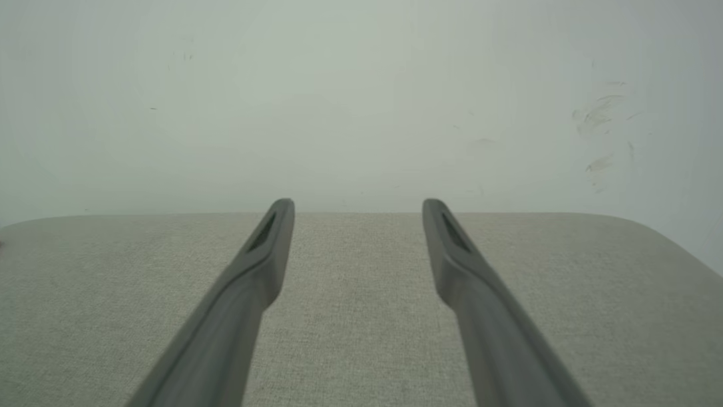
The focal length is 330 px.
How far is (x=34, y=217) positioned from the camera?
31.31 inches

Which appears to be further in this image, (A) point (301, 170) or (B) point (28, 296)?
(A) point (301, 170)

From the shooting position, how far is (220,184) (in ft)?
2.270

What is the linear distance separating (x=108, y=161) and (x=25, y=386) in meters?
0.591

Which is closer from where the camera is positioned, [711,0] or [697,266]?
[697,266]

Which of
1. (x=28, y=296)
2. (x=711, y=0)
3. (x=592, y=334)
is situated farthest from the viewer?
(x=711, y=0)

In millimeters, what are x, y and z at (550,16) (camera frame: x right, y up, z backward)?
(301, 297, -500)

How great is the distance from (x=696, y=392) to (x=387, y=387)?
0.719ft

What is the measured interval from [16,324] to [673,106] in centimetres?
94.9

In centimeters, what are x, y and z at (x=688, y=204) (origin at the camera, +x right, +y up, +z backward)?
(62.5, -0.3, -60.3)

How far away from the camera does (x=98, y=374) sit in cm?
25.5

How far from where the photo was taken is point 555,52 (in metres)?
0.521

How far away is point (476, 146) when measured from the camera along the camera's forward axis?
601 mm

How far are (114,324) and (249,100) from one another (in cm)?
44.0

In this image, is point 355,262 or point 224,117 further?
point 224,117

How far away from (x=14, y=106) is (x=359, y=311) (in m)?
0.910

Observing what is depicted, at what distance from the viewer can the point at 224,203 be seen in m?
0.709

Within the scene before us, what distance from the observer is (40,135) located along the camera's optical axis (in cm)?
69.0

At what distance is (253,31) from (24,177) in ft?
2.302

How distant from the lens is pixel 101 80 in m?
0.623

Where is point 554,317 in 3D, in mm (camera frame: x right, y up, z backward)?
(172, -101, -291)

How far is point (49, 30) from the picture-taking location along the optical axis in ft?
1.933

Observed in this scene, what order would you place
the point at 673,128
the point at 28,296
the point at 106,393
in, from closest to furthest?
the point at 106,393 → the point at 28,296 → the point at 673,128
